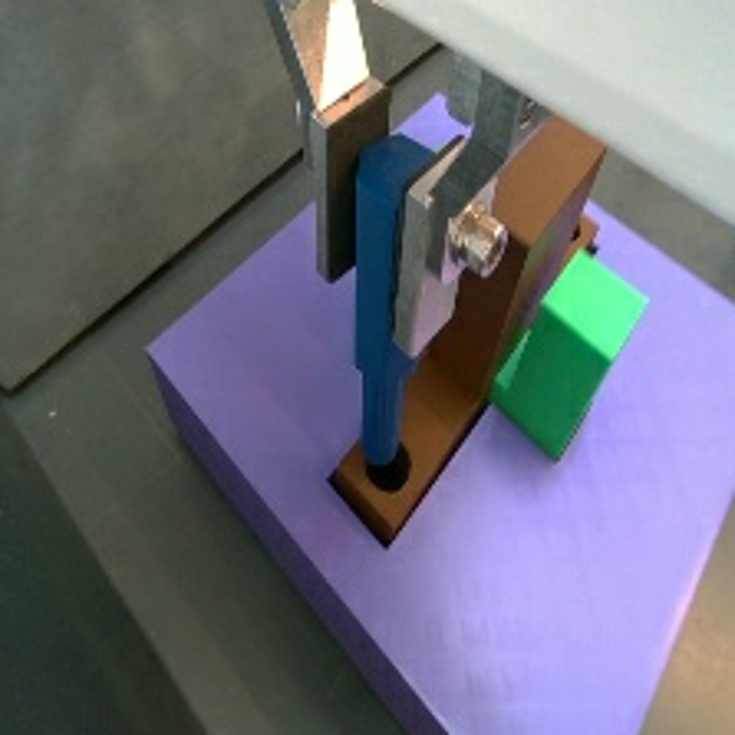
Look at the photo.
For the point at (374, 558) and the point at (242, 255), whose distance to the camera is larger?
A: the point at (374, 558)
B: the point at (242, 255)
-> B
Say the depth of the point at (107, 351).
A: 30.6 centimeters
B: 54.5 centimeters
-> A
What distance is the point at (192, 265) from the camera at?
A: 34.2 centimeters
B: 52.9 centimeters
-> A
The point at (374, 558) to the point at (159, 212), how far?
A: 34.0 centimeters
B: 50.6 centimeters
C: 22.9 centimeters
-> C
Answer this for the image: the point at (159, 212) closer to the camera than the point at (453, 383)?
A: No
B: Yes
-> A
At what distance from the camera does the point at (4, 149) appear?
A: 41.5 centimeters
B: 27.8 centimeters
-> B
